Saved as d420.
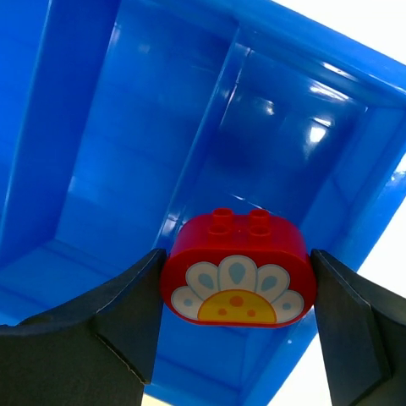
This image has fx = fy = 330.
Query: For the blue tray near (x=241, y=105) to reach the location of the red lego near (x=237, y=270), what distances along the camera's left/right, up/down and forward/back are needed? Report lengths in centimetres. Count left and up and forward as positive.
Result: [0.1, -8.7, -8.4]
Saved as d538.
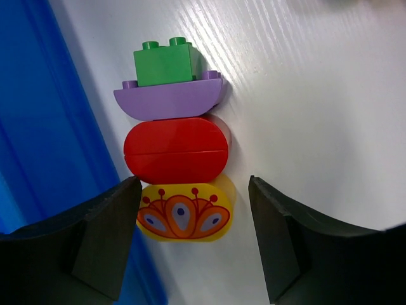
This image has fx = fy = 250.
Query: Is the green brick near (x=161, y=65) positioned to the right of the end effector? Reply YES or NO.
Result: NO
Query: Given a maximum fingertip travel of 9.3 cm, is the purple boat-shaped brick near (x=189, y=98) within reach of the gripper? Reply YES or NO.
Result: YES
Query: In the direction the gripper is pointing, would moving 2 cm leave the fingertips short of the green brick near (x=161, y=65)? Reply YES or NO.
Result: YES
